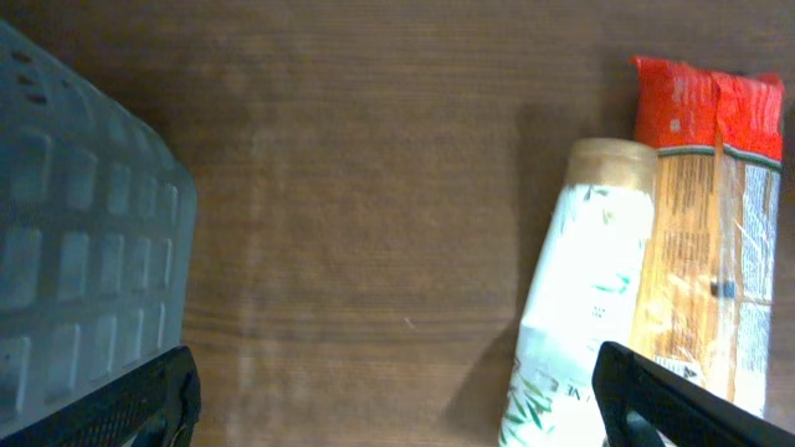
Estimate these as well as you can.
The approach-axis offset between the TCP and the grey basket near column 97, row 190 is 3.4 in.
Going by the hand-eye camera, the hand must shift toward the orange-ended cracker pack up.
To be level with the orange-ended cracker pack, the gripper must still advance 6.5 in.
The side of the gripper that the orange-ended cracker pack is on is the right.
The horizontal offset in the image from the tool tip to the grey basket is 5.0 in left.
